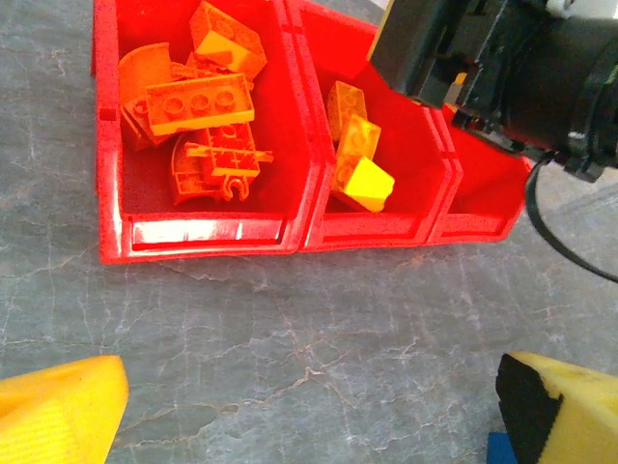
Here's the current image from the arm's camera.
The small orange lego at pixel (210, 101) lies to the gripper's left.
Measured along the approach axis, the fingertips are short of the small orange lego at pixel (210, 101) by 18.4 centimetres.
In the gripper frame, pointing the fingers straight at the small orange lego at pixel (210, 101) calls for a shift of 6.4 centimetres to the left and 4.2 centimetres up.
